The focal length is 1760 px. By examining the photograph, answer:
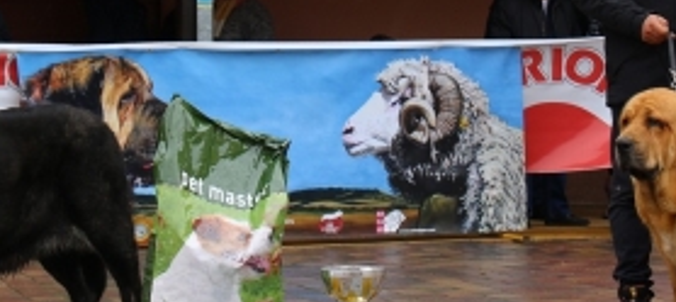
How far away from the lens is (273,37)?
1308cm

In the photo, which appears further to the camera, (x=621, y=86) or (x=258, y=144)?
(x=621, y=86)

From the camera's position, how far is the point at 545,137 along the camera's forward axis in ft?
36.0

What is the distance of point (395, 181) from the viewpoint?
1057cm

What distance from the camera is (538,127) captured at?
11.0 meters

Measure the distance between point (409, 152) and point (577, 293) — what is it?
2544mm

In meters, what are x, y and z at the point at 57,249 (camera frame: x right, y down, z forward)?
(-0.94, 0.33, 5.90)

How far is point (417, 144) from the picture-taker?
417 inches

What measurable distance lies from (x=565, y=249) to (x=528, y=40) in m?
1.42

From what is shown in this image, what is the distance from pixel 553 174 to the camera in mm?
11705

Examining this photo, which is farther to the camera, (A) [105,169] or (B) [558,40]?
(B) [558,40]

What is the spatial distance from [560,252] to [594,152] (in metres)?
1.00

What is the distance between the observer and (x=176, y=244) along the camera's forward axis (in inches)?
198

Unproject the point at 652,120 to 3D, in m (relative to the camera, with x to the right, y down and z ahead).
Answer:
(1.10, -0.11, 6.14)

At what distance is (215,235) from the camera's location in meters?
5.08

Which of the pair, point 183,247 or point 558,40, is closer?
point 183,247

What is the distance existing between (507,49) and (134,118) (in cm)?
235

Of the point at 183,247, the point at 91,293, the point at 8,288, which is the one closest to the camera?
the point at 183,247

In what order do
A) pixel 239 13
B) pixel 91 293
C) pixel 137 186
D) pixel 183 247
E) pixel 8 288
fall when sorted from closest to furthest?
pixel 183 247 → pixel 91 293 → pixel 8 288 → pixel 137 186 → pixel 239 13

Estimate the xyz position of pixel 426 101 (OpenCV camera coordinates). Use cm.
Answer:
(54, -30, 1062)

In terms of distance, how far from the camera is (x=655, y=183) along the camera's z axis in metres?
6.22

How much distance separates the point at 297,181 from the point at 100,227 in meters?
4.58

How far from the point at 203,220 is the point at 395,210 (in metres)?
5.58
